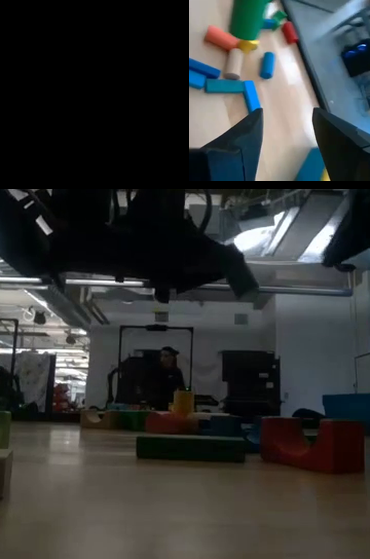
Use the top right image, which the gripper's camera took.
The Euclidean distance from the gripper fingertips to the plain wood peg near 232,62 is 9.5 inches.
